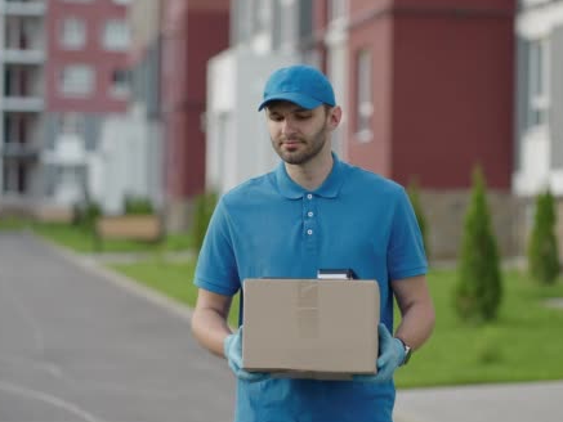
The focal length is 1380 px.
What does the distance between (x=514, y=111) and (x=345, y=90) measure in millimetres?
4413

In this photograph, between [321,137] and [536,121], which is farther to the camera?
[536,121]

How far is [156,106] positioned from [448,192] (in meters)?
29.8

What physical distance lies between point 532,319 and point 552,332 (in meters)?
1.37

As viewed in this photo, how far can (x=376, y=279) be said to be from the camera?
161 inches

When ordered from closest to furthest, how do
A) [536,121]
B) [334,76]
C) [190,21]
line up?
[536,121], [334,76], [190,21]

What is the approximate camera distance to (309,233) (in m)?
4.06

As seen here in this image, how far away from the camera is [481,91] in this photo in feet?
94.5

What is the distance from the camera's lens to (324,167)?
4151 mm

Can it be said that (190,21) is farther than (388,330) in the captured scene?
Yes

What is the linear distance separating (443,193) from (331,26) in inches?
267

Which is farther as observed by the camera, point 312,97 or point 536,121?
point 536,121

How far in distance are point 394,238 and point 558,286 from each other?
59.5ft

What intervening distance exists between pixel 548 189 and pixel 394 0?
832 cm

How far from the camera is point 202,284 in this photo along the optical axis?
4244 millimetres

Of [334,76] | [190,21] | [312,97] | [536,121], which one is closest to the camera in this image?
[312,97]

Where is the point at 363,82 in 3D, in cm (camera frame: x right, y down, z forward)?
(185, -287, 3097)

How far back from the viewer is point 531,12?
2782 centimetres

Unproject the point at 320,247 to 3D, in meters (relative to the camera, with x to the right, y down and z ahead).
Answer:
(0.11, 0.11, 4.05)

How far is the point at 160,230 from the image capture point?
38.5 meters

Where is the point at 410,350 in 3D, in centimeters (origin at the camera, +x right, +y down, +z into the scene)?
(38, 41, 410)

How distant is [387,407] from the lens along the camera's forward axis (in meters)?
4.13

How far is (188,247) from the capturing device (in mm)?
39459
